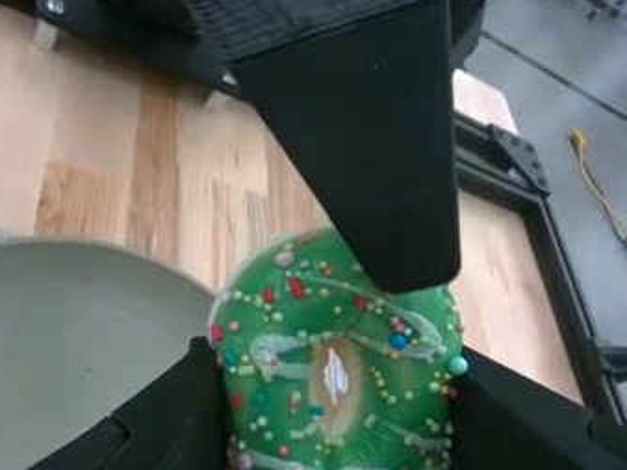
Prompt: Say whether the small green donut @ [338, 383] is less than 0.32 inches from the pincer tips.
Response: Nope.

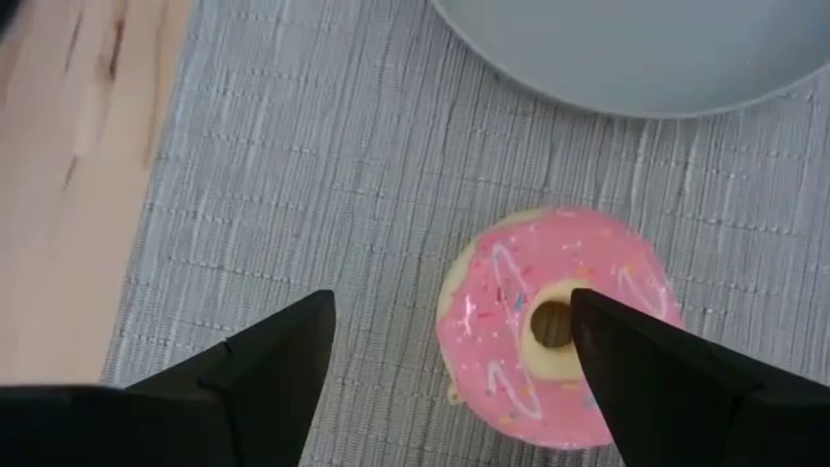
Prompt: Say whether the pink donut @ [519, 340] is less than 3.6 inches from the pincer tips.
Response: Yep.

